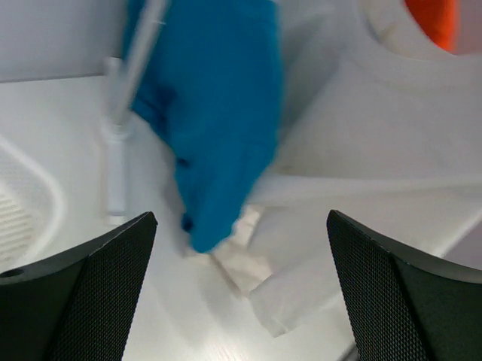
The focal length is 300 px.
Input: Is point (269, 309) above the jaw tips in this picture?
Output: Nope.
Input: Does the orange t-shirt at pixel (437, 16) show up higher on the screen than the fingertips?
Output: Yep.
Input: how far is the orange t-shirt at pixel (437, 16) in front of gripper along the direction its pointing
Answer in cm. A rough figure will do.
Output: 34
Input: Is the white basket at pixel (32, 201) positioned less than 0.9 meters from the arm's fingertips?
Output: Yep.
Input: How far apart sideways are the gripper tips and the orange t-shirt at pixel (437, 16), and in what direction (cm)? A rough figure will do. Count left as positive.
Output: -27
